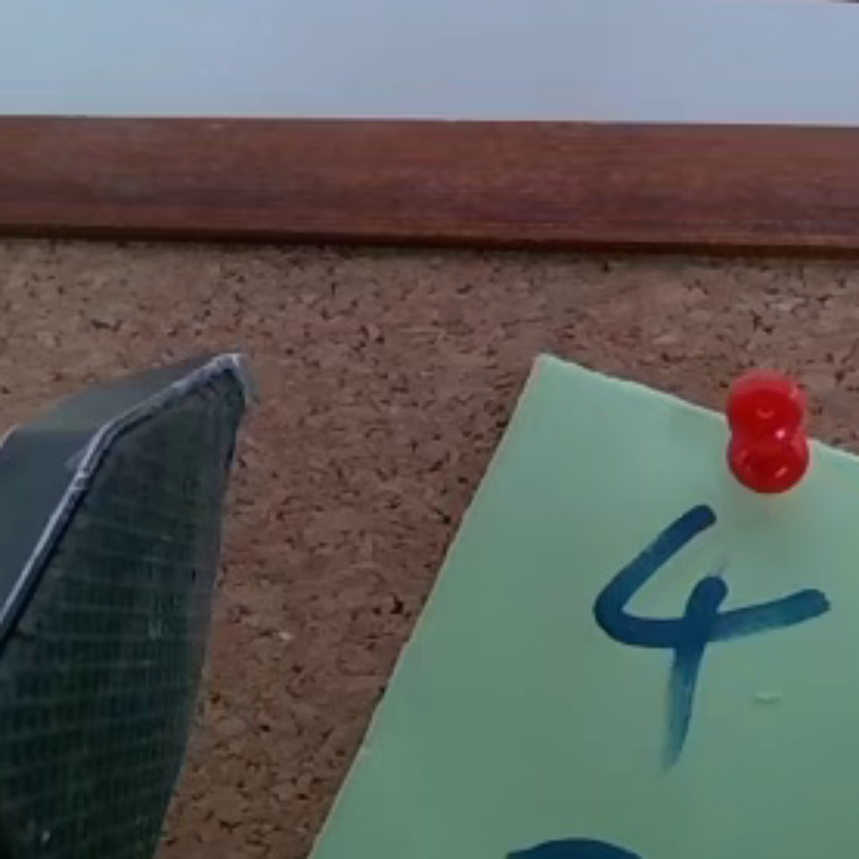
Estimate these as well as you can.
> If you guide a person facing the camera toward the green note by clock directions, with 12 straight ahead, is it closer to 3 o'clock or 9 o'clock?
9 o'clock.
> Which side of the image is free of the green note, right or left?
Left.
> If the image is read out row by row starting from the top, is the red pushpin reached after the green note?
No.
